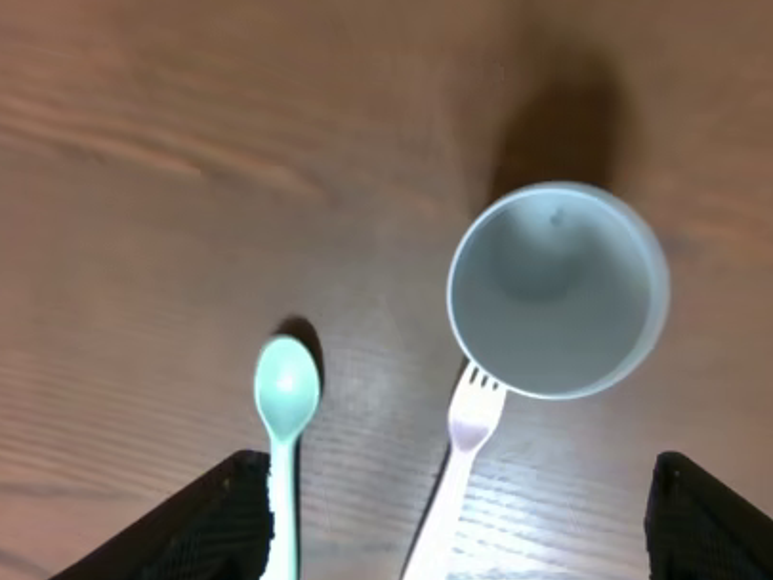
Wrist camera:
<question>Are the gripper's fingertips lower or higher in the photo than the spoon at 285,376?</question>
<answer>lower</answer>
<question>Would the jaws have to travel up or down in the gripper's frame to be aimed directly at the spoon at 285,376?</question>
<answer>down</answer>
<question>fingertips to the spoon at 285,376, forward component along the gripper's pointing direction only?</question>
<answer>0.187 metres</answer>
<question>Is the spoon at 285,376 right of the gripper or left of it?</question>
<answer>left</answer>
